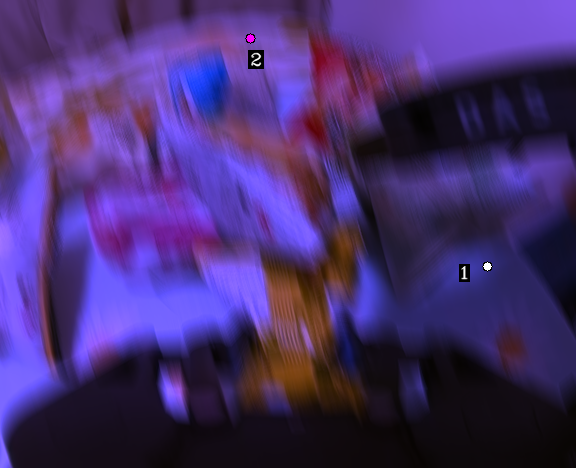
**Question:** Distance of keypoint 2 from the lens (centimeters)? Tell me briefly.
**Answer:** Estimated at 84.2 cm.

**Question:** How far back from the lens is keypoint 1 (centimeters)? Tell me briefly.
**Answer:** Depth: 16.2 cm.

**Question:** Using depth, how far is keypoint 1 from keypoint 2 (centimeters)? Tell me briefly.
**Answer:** About 100.3 cm.

